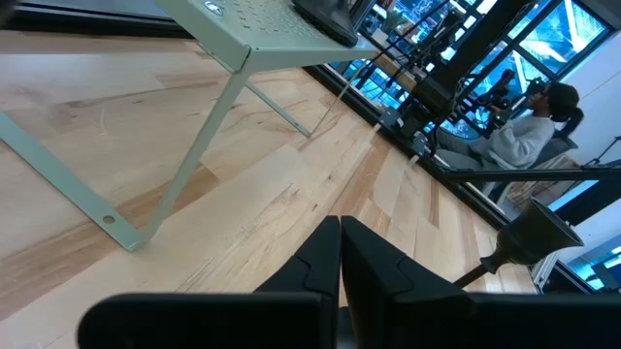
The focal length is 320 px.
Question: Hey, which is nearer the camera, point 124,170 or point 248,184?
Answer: That would be point 124,170.

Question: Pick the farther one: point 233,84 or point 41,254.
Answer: Probably point 41,254.

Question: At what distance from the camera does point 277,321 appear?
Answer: 35 millimeters from the camera.

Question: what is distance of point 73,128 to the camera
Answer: That's 249 millimeters.

